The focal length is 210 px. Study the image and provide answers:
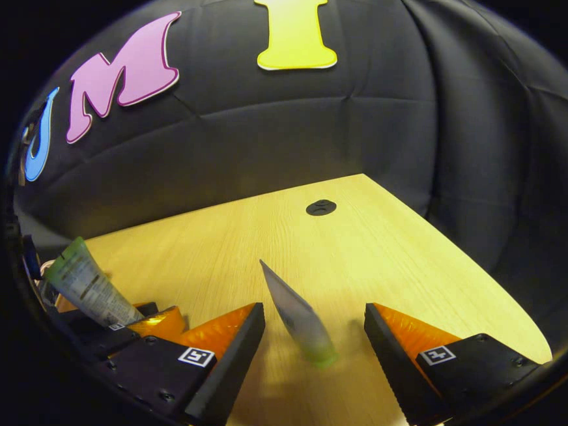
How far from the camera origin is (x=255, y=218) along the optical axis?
40.0cm

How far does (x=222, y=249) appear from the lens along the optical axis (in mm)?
326

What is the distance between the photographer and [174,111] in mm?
342

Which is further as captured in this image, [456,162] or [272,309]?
[456,162]

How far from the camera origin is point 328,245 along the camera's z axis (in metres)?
0.278

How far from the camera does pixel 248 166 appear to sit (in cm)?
45.1

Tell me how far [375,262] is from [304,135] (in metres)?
0.331

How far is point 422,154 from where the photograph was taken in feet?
1.507

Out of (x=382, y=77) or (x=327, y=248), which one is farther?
(x=382, y=77)

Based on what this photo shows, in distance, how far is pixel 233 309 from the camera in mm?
208

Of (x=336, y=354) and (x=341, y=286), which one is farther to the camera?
(x=341, y=286)

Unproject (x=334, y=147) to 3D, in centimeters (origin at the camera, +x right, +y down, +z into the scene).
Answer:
(11.2, -17.1, 44.6)

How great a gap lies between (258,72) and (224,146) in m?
0.190

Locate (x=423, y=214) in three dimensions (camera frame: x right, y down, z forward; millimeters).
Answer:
(445, 5, 562)

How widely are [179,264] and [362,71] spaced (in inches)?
22.26

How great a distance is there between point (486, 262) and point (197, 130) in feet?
2.846

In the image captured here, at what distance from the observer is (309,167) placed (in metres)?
0.473

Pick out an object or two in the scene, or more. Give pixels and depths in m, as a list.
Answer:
- dark round grommet (321, 207): 0.382 m
